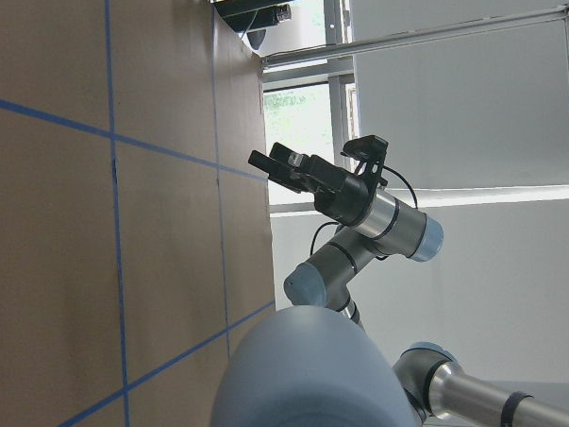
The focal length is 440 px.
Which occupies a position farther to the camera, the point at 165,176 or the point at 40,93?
the point at 165,176

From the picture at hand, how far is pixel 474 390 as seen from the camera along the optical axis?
0.663 m

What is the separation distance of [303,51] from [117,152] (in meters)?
0.882

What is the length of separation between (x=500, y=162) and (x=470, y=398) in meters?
1.983

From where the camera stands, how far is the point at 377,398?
0.143 m

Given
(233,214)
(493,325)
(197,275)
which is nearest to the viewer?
(197,275)

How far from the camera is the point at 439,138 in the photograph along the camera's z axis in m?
2.443

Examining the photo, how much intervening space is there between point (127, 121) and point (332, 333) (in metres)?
0.668

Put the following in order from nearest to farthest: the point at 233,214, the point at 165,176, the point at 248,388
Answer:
1. the point at 248,388
2. the point at 165,176
3. the point at 233,214

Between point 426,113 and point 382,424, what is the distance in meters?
2.522

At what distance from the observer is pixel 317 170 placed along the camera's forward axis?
0.585 m

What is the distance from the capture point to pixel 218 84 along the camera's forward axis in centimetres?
111.6

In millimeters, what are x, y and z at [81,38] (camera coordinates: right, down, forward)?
(-297, -256, 639)

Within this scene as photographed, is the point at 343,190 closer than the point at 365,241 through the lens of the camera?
Yes

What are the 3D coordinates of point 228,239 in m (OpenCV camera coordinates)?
(-0.144, 0.067, 1.126)

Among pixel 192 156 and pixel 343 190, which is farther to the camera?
pixel 192 156

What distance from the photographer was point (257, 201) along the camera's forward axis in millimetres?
1350

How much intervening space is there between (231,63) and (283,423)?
1.184 meters

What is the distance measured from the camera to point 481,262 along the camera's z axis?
2.364 m

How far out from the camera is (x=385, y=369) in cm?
16.4

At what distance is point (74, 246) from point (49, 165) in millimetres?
114

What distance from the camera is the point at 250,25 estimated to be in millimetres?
1311

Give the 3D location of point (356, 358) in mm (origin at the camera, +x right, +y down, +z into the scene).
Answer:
(25, 51, 155)
